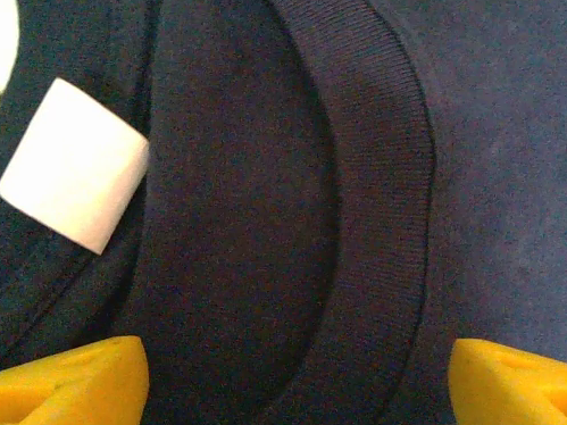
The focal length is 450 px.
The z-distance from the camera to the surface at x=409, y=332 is 10.3 cm.
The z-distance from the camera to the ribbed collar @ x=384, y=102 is 10.4 cm.
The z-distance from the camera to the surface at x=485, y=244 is 11.1 cm.
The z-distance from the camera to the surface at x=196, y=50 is 9.8 cm.
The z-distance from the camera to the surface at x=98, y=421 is 7.5 cm.
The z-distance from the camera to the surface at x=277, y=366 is 10.2 cm.
